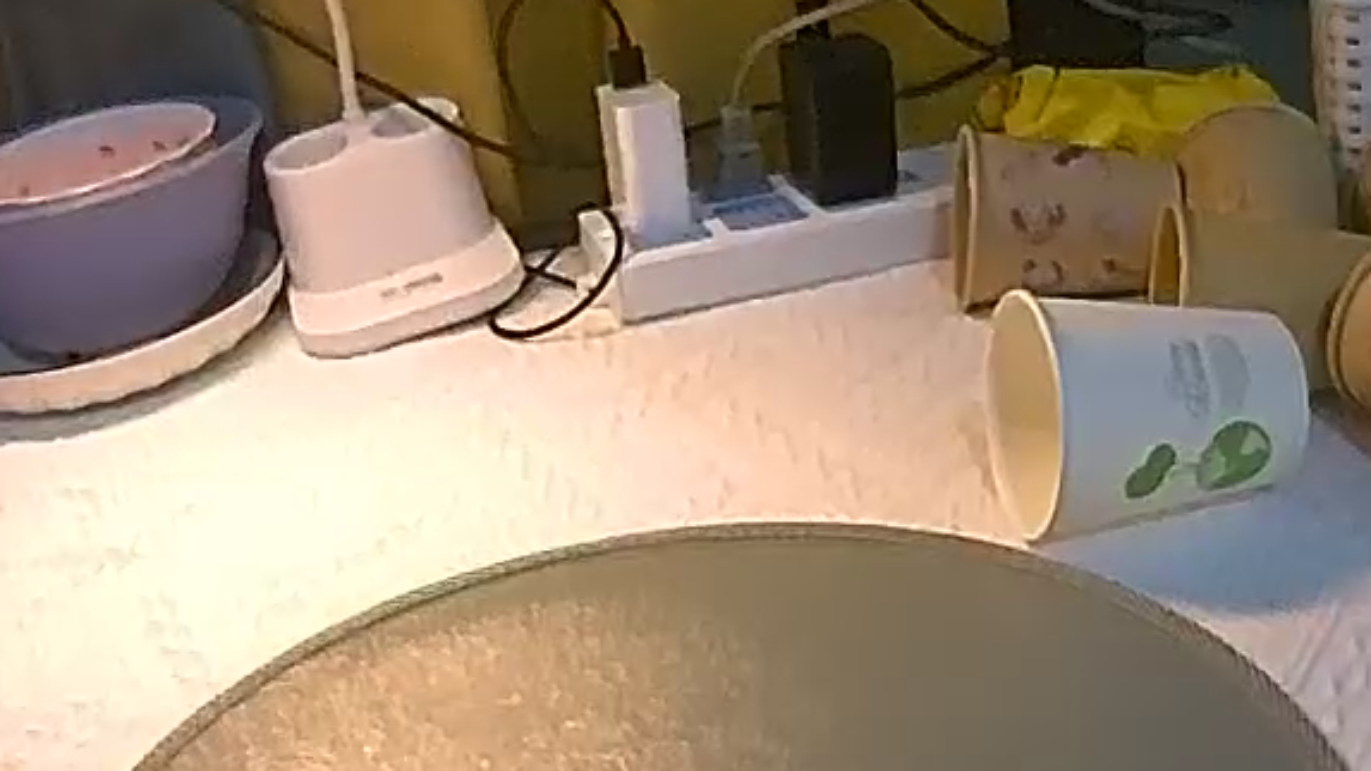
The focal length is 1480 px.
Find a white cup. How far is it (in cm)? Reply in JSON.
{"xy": [1116, 405], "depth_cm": 40.7}
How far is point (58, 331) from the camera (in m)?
0.570
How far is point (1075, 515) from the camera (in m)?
0.418
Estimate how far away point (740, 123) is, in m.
0.639
